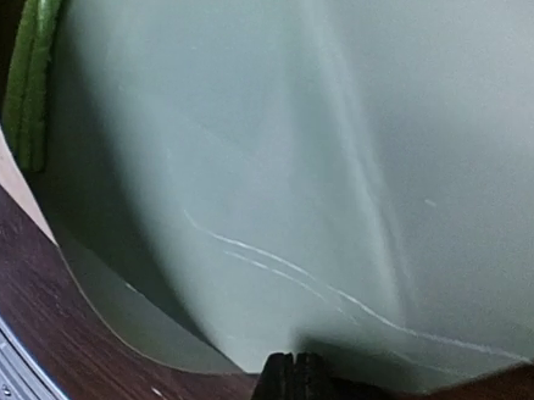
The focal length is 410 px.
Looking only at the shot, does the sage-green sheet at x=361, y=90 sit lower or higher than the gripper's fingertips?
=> higher
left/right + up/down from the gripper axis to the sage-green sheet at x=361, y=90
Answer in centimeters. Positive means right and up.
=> [+1.2, +6.7]
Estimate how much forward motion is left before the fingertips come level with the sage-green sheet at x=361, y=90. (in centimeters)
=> 1.0
